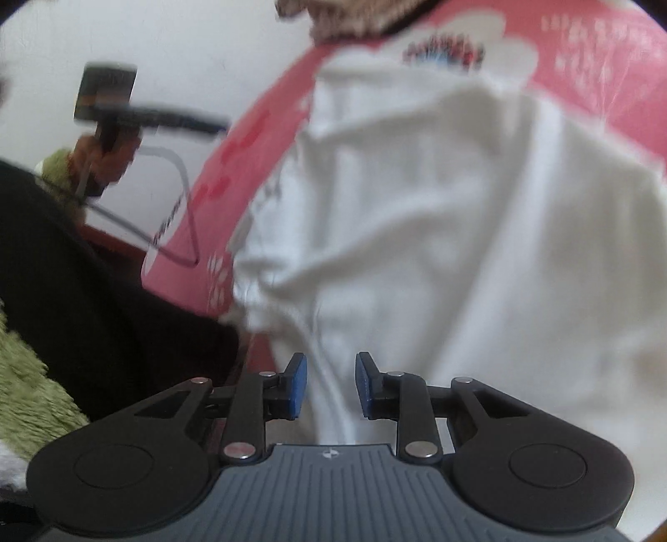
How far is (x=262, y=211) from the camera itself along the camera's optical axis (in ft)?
0.994

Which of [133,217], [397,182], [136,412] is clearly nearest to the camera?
[136,412]

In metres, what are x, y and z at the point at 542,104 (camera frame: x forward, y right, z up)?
(0.154, 0.149, 0.128)

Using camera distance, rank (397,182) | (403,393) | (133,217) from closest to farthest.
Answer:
(403,393) → (397,182) → (133,217)

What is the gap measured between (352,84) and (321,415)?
32.4 cm

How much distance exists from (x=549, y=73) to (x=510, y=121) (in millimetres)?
83

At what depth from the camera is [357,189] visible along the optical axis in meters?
0.238

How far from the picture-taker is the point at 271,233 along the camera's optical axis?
11.11 inches

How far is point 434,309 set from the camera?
0.175 metres

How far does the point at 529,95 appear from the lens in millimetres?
163

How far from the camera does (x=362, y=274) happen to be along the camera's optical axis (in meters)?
0.213

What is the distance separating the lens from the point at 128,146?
11.00 inches

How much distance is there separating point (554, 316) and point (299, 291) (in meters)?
0.179

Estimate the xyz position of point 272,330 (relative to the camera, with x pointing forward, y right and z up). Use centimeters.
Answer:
(24.5, -4.8, -3.7)

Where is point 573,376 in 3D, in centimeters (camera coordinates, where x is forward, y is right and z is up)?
(11.2, 11.7, -4.5)

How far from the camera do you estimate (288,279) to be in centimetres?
25.2

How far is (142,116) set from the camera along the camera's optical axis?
9.92 inches

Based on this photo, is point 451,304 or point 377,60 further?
point 377,60

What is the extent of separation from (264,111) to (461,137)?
0.340 meters

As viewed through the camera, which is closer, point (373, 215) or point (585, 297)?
point (585, 297)

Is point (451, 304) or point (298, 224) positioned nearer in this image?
point (451, 304)

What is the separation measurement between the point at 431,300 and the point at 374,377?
9.2 cm

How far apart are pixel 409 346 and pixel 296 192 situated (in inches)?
7.12
